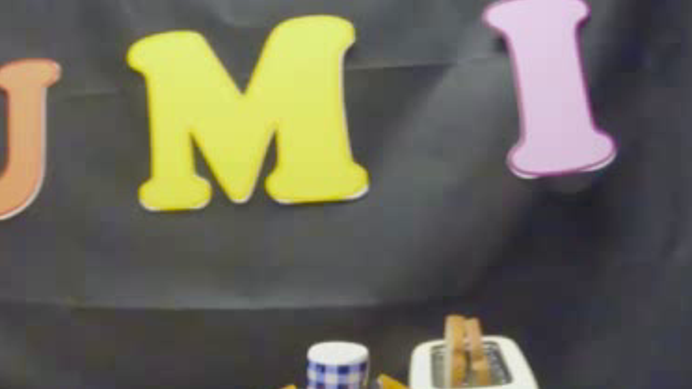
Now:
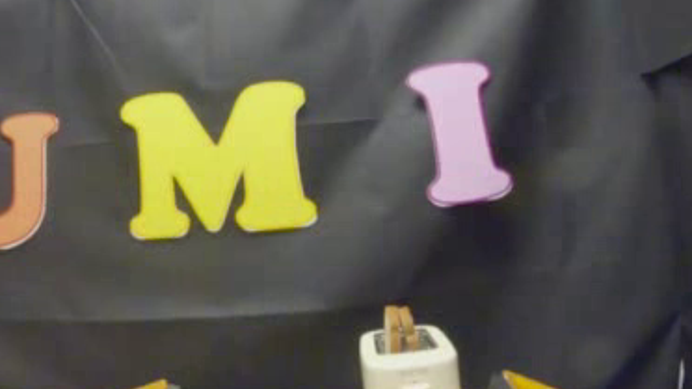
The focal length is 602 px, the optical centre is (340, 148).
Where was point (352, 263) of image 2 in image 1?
[411, 246]
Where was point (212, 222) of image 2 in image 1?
[238, 191]
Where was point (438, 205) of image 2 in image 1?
[520, 176]
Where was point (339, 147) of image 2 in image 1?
[397, 99]
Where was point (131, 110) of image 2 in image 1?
[140, 53]
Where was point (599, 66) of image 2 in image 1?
out of view
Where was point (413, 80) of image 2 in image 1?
[493, 16]
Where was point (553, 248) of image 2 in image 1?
[657, 234]
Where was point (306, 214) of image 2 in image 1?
[353, 183]
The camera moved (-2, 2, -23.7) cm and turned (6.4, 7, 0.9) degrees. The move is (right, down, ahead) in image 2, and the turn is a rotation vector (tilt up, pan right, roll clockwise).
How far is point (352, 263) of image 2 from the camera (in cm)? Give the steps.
Match in image 1: (411, 246)
Lens distortion: too large to triangulate
Depth by eye ~ 107.4 cm
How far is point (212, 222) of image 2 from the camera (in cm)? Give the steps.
Match in image 1: (238, 191)
Lens distortion: too large to triangulate
Depth by eye ~ 108.1 cm
